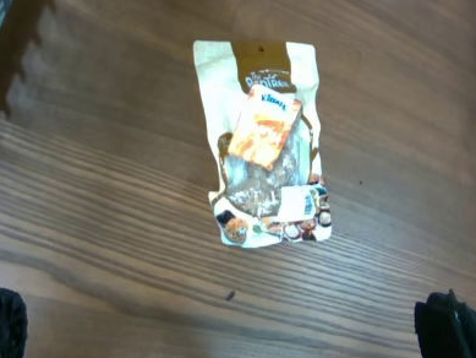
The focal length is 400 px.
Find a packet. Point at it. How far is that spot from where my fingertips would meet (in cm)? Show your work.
Where the fingertips would meet: pixel (220, 315), depth ≈ 9.5 cm
Packet: pixel (256, 75), depth ≈ 42.9 cm
Ahead = object depth − fingertip depth = 42.9 − 9.5 = 33.4 cm
Right of the fingertips ≈ 3.6 cm
Down from the fingertips ≈ -14.1 cm
Straight-line distance = √(ahead² + right² + down²) = √(33.4² + 3.6² + (-14.1)²) = 36.4 cm
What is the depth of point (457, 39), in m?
0.551
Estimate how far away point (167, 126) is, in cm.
41.8
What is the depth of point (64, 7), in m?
0.383
